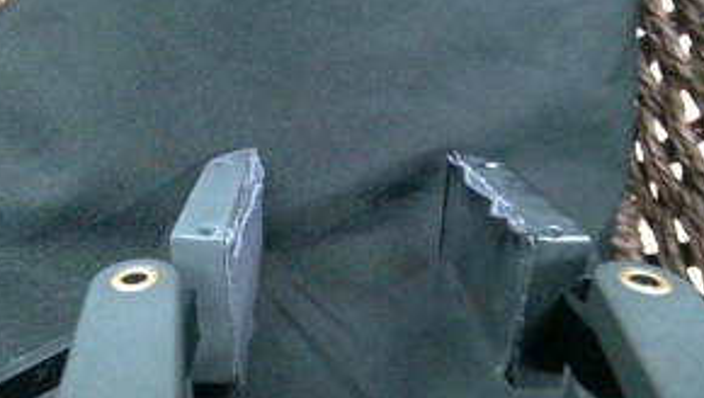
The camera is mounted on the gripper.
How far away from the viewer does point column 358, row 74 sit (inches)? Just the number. 5.5
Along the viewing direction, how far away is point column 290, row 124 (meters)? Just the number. 0.129
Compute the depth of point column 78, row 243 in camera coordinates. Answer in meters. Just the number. 0.114
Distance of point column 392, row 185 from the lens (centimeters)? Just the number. 12.7
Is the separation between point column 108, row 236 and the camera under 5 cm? No.
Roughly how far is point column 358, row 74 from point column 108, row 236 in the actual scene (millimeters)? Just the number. 74
